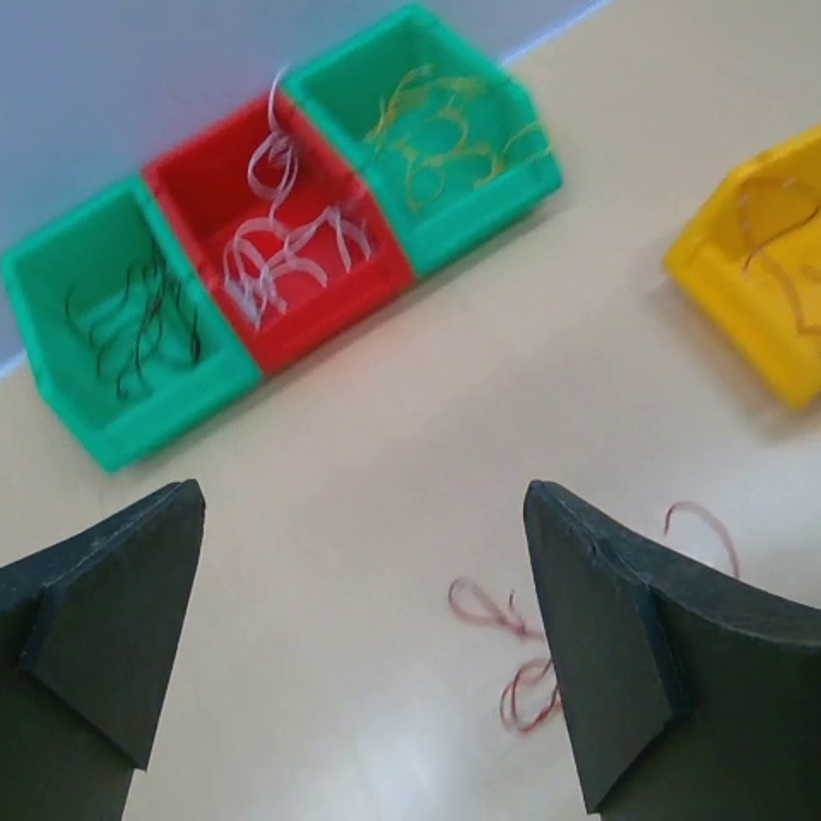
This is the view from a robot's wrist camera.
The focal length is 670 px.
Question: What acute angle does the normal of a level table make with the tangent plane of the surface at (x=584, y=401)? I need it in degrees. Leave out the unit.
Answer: 90

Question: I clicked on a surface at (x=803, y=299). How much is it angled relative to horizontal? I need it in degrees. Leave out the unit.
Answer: 1

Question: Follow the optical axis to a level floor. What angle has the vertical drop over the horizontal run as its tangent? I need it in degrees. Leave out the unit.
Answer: 60

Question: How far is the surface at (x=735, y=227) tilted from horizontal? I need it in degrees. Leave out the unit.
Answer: 86

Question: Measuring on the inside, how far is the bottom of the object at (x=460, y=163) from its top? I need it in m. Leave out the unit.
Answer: 0.067

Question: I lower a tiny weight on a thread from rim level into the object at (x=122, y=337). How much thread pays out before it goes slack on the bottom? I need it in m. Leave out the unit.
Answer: 0.071

